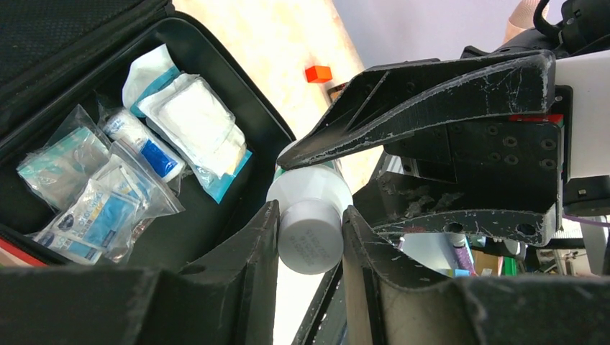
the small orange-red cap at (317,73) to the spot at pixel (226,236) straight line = 34.8 cm
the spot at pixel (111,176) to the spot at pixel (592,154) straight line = 34.2 cm
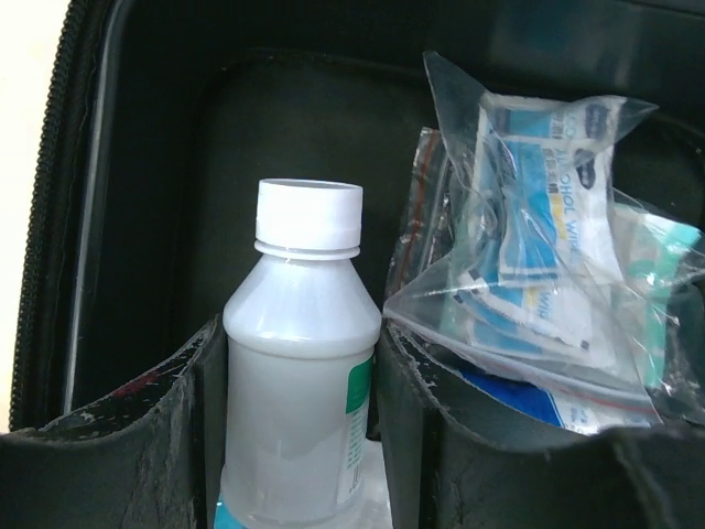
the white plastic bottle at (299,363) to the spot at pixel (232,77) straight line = 11.7 cm
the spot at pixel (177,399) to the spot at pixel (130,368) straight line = 6.6 cm
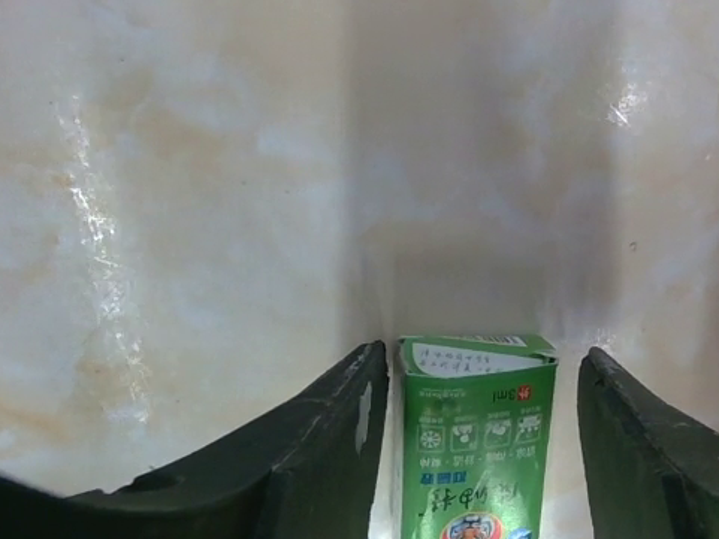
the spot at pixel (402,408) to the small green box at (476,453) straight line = 2.0 cm
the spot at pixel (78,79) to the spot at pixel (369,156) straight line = 5.6 cm
